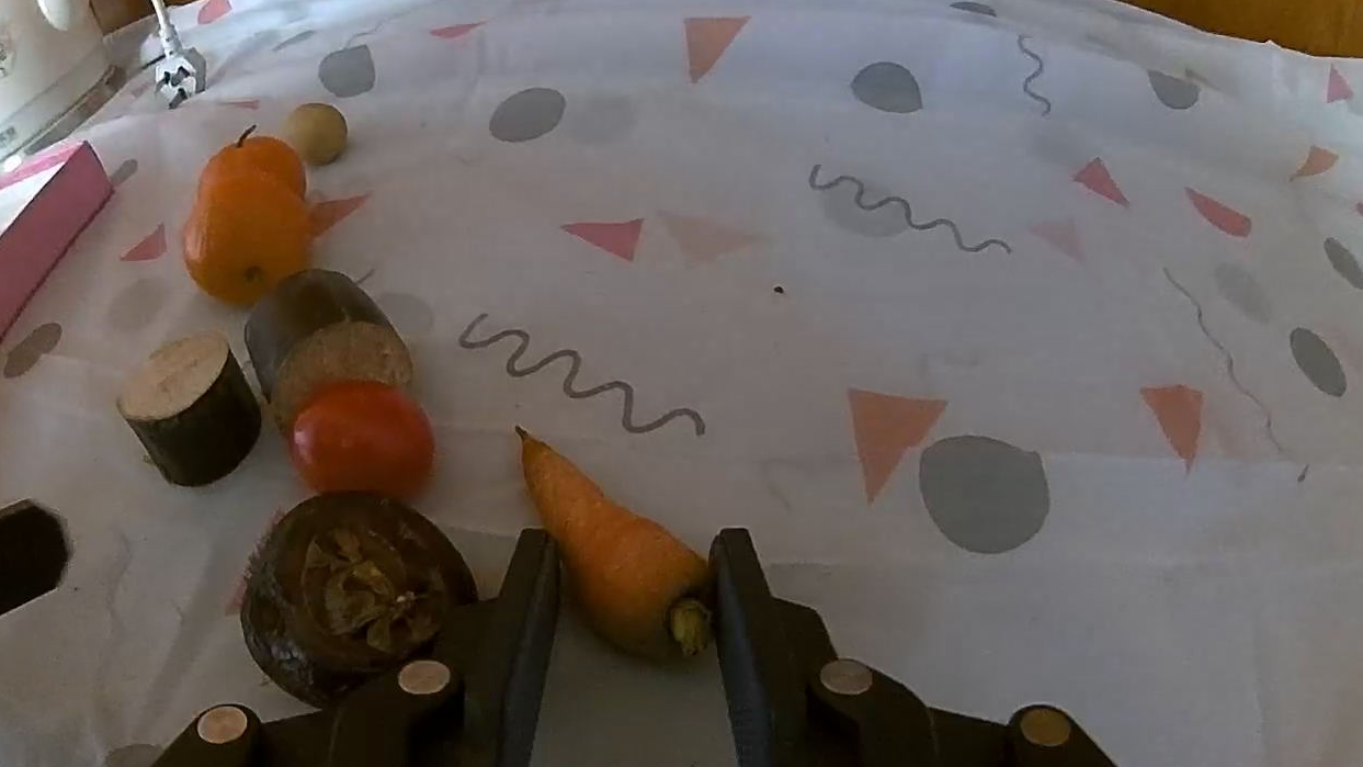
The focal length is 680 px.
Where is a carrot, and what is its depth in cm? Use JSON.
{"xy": [637, 581], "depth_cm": 10.6}
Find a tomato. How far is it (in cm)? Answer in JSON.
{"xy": [363, 437], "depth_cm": 12.4}
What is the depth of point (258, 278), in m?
0.173
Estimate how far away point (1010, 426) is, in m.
0.138
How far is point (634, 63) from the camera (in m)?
0.246
